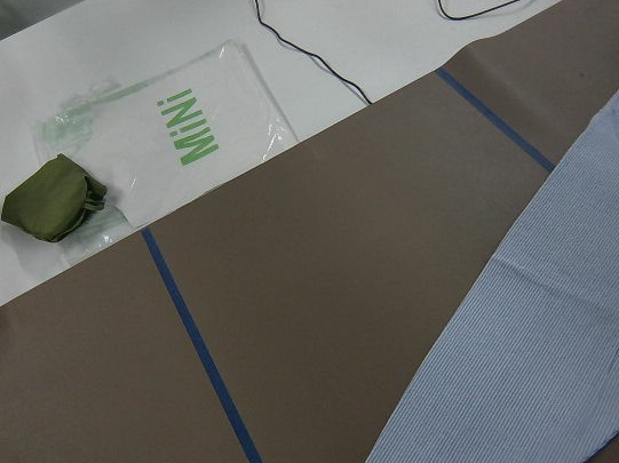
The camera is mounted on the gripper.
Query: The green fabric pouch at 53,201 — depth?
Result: 72.1 cm.
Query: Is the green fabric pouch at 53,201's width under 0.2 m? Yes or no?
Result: Yes.
